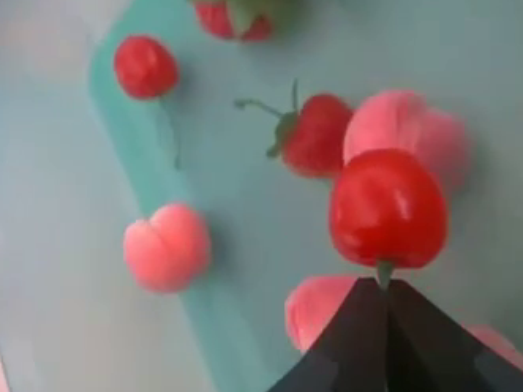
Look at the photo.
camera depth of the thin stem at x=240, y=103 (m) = 0.19
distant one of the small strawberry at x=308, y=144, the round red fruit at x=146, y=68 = round red fruit
